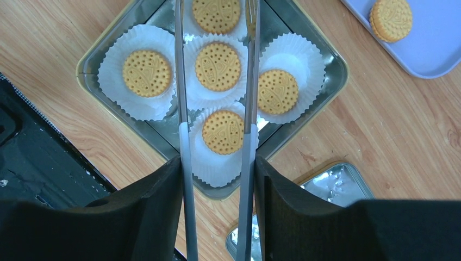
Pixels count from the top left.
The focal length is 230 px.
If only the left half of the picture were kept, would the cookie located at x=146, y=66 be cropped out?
no
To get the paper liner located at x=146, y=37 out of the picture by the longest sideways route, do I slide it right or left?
right
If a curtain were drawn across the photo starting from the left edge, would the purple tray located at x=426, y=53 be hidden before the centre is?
no
